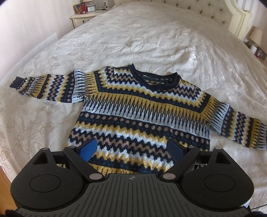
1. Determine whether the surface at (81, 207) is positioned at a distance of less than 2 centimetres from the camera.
No.
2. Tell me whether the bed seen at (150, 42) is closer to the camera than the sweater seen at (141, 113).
No.
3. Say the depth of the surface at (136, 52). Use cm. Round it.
51
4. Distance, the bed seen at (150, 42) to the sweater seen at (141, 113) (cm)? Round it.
45
